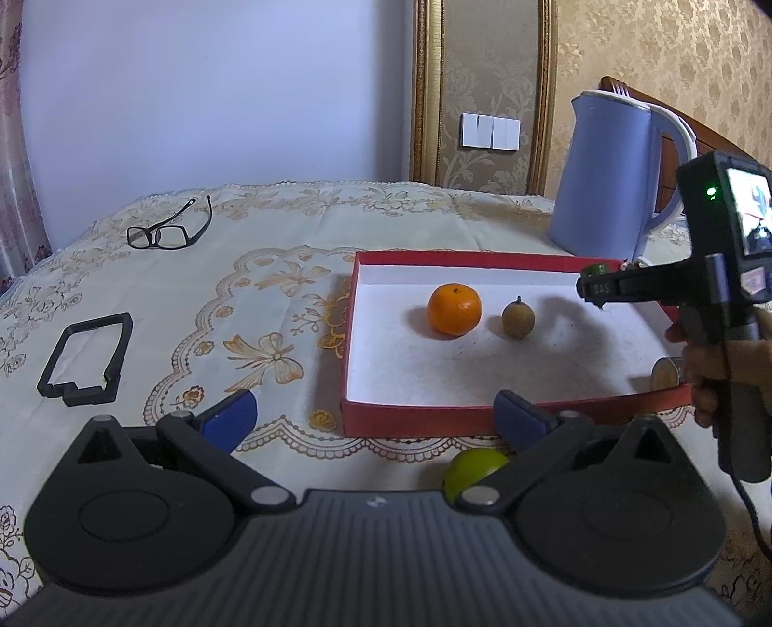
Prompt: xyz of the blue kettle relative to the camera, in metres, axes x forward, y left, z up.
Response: (0.392, -0.300, 0.118)

